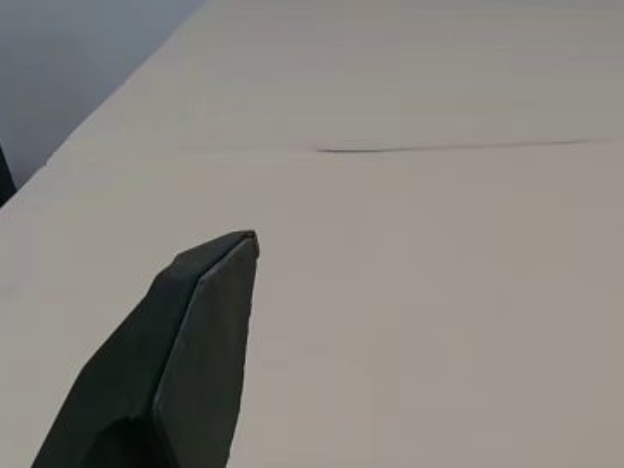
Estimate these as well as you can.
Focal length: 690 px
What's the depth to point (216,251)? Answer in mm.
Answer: 115 mm
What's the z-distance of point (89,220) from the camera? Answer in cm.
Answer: 41.2 cm
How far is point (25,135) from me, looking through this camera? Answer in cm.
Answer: 137.5 cm
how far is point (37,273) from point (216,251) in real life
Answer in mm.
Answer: 280 mm
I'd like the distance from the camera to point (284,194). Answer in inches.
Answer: 16.4 in
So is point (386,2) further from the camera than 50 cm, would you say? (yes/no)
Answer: yes
